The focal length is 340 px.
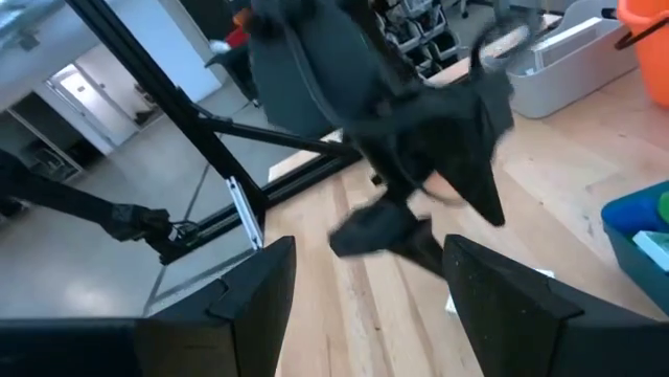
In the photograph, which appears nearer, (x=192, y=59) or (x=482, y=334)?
(x=482, y=334)

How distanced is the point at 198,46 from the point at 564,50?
196.82 inches

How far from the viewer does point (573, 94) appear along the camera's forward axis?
49.3 centimetres

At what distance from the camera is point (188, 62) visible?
4810 mm

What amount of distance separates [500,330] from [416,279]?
0.356 metres

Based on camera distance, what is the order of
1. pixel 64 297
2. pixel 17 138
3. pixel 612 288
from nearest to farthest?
1. pixel 612 288
2. pixel 64 297
3. pixel 17 138

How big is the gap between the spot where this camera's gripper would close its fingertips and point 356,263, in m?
0.387

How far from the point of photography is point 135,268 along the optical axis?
9.021 feet

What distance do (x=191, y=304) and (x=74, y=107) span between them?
6.346 m

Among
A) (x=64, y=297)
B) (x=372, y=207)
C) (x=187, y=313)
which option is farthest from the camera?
(x=64, y=297)

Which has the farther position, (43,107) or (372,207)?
(43,107)

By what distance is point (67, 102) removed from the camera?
489.9 centimetres

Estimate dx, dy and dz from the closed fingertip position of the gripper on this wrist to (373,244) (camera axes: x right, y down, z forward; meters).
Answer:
(0.012, 0.013, 0.092)

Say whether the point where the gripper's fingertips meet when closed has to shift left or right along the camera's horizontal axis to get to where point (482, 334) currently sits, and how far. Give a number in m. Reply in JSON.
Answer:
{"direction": "right", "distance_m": 0.026}

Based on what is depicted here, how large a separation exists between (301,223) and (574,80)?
0.484m

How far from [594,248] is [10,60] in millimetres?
6344

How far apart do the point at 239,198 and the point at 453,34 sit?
6.661 ft

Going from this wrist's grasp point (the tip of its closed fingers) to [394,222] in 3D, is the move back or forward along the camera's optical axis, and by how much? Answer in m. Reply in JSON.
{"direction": "forward", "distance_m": 0.095}

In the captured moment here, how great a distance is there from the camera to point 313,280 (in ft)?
1.656

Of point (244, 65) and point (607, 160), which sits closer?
point (607, 160)

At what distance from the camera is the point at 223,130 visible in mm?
620

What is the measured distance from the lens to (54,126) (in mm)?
4901

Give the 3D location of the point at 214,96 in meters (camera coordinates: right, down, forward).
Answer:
(-1.814, -1.406, 5.048)

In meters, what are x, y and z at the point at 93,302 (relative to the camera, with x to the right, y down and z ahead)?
(-1.939, 0.889, 2.675)

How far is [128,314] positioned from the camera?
2.292 metres

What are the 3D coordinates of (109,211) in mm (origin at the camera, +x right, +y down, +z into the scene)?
(-471, 42, 697)

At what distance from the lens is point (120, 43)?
520 mm
